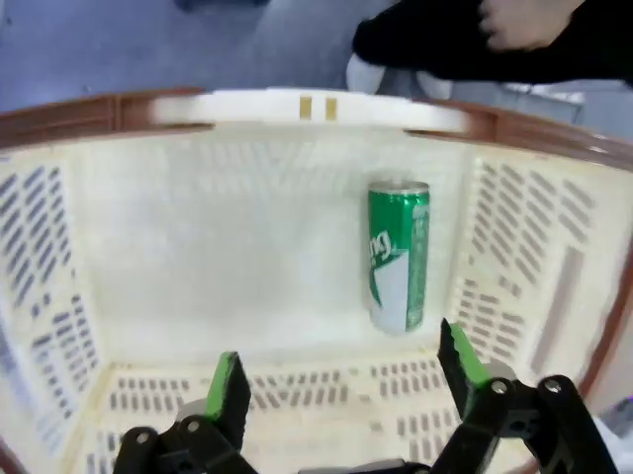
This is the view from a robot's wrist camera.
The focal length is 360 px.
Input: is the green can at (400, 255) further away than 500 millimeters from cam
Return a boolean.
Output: false
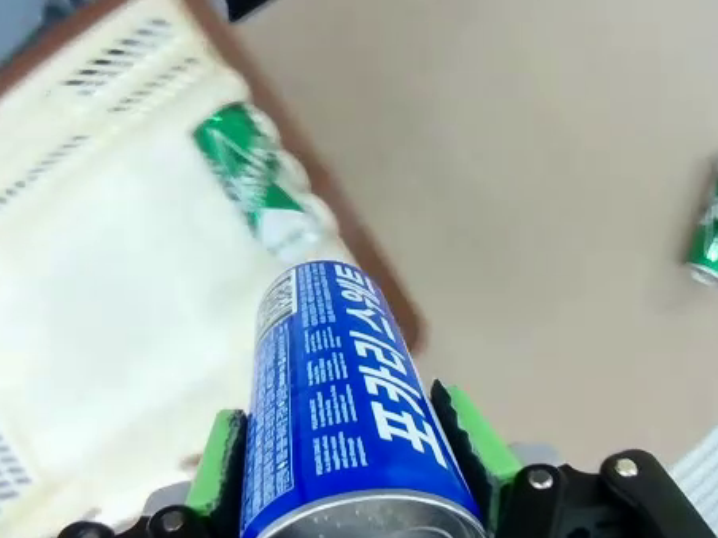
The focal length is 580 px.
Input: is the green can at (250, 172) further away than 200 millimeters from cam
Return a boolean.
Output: true
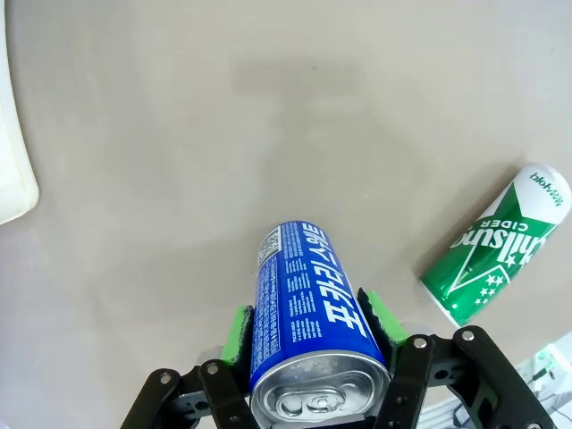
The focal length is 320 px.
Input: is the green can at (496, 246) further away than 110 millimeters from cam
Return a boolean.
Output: true
